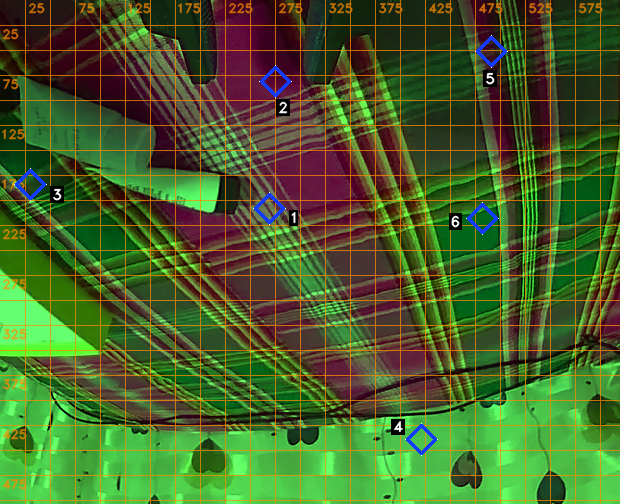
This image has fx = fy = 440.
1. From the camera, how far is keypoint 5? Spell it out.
fifteen centimetres
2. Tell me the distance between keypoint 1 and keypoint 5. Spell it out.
thirteen centimetres
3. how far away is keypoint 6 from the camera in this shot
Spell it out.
twenty-three centimetres
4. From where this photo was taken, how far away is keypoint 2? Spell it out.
sixteen centimetres
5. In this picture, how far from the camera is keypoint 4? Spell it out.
fifty centimetres
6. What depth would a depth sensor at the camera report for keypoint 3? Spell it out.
twenty centimetres
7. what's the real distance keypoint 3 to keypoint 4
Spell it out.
forty-nine centimetres
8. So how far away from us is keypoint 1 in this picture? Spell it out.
twenty-two centimetres
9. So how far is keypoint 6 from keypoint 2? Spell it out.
thirteen centimetres
